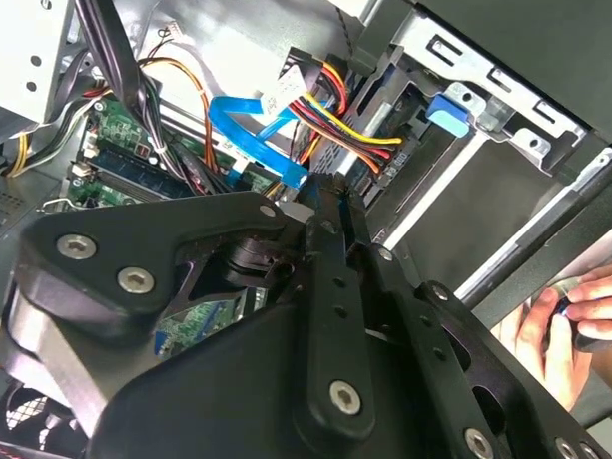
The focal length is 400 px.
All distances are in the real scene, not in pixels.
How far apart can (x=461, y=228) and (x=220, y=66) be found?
0.203m

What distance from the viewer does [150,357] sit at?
0.229ft

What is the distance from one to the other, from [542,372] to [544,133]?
1.123 ft

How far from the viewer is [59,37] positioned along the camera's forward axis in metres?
0.133

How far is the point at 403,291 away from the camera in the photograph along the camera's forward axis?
111mm

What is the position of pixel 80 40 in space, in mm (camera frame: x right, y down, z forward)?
(-116, -97, 200)

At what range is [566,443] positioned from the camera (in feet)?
0.260

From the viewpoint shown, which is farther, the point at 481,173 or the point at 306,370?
the point at 481,173

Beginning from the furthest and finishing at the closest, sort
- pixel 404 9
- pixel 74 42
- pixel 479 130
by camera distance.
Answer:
pixel 74 42 > pixel 479 130 > pixel 404 9

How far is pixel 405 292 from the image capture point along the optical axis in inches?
4.38

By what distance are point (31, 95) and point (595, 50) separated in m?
0.194

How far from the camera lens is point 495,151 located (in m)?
0.237

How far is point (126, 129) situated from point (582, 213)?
0.294 m

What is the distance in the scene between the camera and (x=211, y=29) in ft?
0.903

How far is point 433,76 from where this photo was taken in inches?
5.95

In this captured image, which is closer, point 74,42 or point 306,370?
point 306,370

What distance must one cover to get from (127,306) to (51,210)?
0.992 feet

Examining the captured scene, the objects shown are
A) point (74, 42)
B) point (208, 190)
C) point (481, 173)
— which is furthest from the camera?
point (208, 190)

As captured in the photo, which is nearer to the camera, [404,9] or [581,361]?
[404,9]

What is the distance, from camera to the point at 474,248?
0.214 metres

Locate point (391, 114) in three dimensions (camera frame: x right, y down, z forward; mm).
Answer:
(36, -48, 166)

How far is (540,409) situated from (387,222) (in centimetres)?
10.8

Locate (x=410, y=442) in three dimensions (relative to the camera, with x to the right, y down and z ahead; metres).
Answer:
(0.018, 0.037, 0.068)
